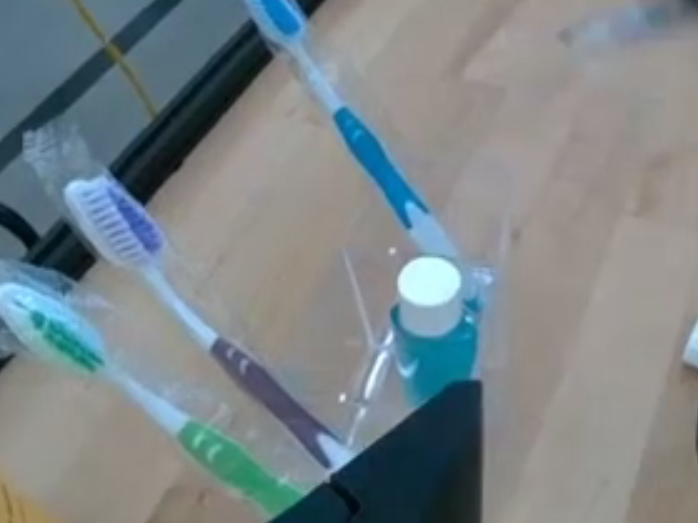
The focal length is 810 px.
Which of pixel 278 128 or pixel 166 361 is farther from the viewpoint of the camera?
pixel 278 128

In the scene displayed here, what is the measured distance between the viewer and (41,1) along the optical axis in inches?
89.55

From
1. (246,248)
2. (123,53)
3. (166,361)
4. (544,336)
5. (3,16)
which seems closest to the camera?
(544,336)

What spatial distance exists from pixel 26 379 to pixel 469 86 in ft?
0.947

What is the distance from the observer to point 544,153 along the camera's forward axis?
45.2cm

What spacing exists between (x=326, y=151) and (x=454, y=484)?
0.411m

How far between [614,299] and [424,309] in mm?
138

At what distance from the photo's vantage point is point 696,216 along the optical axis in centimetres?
40.6

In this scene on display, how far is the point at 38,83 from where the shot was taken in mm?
2055

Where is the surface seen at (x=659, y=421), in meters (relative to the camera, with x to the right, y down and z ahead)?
(0.136, 0.071, 0.339)

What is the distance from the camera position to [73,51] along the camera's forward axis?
2.117m

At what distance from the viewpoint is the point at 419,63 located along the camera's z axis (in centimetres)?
52.0

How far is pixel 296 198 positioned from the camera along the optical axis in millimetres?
463

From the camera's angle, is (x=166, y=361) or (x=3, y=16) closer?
(x=166, y=361)

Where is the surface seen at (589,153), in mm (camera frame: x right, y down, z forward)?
(136, -62, 446)

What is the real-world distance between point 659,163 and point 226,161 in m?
0.248

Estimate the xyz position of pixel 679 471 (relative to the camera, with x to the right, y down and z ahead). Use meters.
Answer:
(0.139, 0.089, 0.323)

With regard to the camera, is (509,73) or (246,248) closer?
(246,248)

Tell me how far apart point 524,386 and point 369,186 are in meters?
0.154

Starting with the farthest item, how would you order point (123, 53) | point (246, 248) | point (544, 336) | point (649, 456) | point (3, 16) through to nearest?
point (3, 16) > point (123, 53) > point (246, 248) > point (544, 336) > point (649, 456)

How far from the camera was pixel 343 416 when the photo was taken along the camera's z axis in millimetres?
372

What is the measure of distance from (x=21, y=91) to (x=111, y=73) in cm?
20.1

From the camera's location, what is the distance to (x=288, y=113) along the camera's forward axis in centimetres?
50.9
